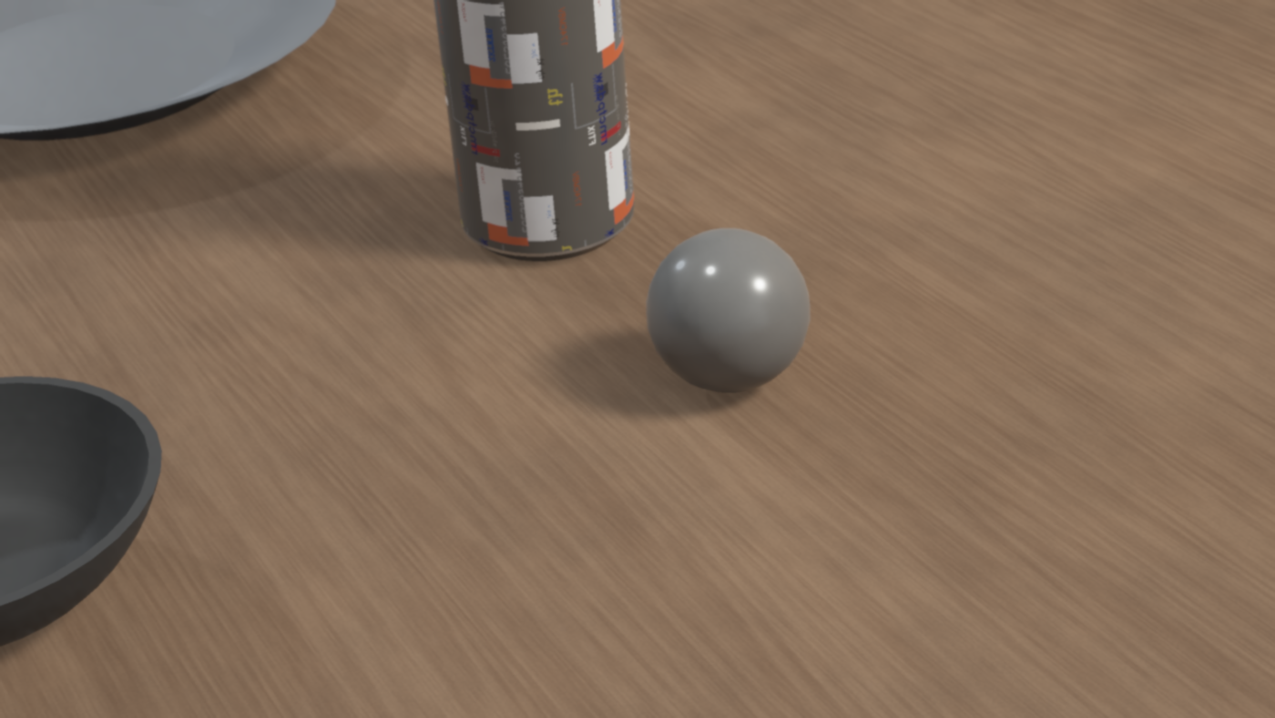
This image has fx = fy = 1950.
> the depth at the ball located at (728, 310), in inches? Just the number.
19.2
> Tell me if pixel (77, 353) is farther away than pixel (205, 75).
No
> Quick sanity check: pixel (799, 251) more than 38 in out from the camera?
No
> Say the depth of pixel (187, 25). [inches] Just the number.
29.1
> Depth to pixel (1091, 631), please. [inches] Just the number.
16.8
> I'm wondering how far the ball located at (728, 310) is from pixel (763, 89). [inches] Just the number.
7.9
